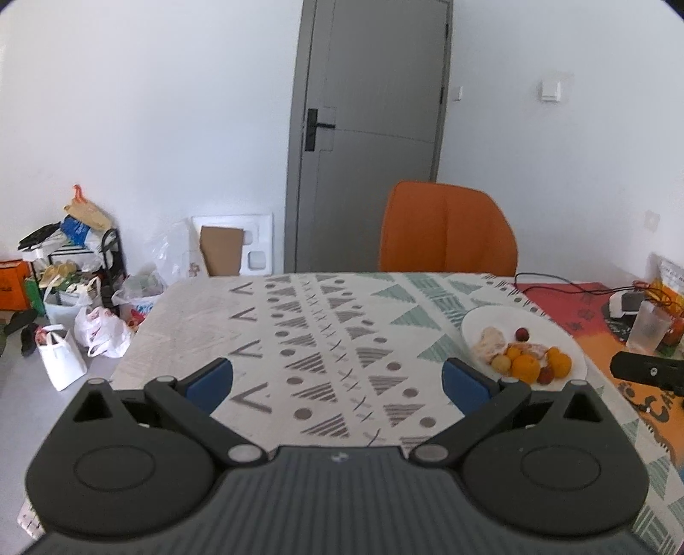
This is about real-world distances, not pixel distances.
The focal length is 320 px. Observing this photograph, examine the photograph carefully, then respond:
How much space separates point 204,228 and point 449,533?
174.9 cm

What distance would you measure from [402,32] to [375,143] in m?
0.71

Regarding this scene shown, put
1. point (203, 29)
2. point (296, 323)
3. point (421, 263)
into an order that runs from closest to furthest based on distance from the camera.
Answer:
point (296, 323) < point (421, 263) < point (203, 29)

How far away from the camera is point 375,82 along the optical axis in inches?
57.46

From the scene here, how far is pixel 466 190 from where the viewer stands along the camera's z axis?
916 millimetres

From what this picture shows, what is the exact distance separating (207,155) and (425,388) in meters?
1.58

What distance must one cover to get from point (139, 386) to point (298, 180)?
1.49 m

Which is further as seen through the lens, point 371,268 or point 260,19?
point 371,268

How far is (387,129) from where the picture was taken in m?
1.59

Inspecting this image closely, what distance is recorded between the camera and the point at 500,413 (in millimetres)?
72

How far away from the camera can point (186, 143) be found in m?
1.40

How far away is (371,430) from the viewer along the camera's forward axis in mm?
292

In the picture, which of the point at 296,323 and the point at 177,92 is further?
the point at 177,92

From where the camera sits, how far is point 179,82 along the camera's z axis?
123.8 centimetres

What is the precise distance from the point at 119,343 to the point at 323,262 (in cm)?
119.9

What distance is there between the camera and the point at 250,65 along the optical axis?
1.29 meters

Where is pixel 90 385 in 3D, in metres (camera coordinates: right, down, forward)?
(-0.077, 0.031, 0.072)

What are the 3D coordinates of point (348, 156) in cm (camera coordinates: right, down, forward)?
(4.6, -70.1, 162.0)

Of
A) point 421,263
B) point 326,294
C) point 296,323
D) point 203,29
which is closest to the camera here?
point 296,323

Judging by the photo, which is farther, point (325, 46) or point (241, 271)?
point (241, 271)

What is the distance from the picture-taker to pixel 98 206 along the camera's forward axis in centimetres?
139.2

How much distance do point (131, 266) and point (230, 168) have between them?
32.79 inches

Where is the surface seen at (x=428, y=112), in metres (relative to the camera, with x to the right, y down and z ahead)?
(0.510, -1.000, 1.590)
